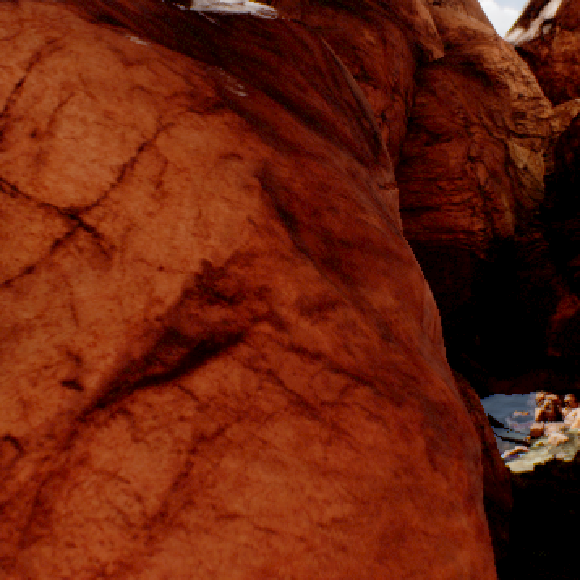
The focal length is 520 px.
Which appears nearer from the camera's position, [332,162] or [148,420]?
[148,420]

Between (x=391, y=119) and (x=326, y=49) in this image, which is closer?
(x=326, y=49)

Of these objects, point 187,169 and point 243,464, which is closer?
point 243,464

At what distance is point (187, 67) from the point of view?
916 centimetres

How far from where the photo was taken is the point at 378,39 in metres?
20.0

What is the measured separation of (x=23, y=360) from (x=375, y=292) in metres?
5.37

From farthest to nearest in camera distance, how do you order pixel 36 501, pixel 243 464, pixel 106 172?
pixel 106 172 → pixel 243 464 → pixel 36 501

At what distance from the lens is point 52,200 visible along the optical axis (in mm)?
7425

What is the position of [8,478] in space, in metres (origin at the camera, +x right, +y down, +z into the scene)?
(-2.76, 1.83, 5.76)

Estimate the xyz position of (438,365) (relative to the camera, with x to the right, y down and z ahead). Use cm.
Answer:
(286, 140, 995)

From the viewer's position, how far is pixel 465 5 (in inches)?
1261

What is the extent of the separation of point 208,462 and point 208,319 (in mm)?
1816

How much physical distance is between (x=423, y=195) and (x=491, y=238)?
3.56 metres

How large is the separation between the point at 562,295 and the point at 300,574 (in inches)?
594

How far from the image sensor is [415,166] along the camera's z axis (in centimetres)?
2157

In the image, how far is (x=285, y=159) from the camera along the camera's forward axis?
891cm

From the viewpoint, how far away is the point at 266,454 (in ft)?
22.4

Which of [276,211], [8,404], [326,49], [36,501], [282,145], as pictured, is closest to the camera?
[36,501]

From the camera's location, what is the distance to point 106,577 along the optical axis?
5697 mm

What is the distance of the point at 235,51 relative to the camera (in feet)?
36.7

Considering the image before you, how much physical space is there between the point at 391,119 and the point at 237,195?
14702mm

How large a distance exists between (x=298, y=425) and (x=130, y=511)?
7.29 feet

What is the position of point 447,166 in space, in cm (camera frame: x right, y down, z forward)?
(687, -541, 2146)
